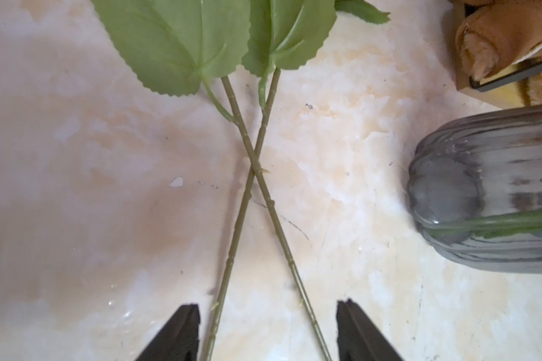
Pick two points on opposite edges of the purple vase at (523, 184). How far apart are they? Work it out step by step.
Real span ≈ 9.2 cm
Opposite edges: (523, 107), (523, 272)
Span in the image = 272 - 107 = 165 px
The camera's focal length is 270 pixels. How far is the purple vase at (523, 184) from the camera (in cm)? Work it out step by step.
Distance = focal length × real span / span in the image = 270 × 9.2 / 165 = 15.1 cm
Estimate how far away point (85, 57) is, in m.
0.138
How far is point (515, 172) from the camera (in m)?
0.142
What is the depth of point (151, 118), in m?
0.146
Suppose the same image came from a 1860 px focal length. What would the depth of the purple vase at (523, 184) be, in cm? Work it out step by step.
Distance = focal length × real span / span in the image = 1860 × 9.2 / 165 = 103.7 cm
